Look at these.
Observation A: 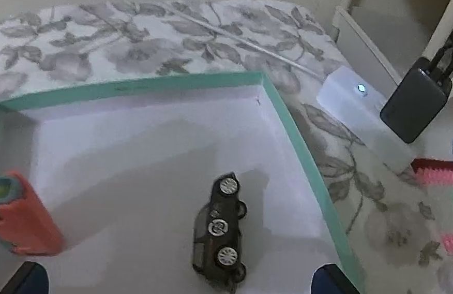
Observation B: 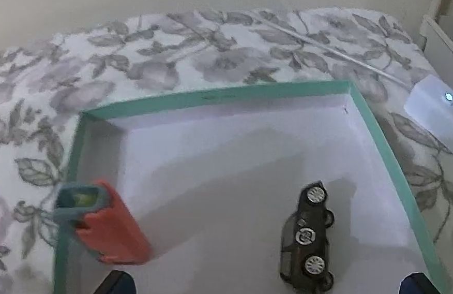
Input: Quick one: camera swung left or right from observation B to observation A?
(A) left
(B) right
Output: B
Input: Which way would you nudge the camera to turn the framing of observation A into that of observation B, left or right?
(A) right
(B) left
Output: B
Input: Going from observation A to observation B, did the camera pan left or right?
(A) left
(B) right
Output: A
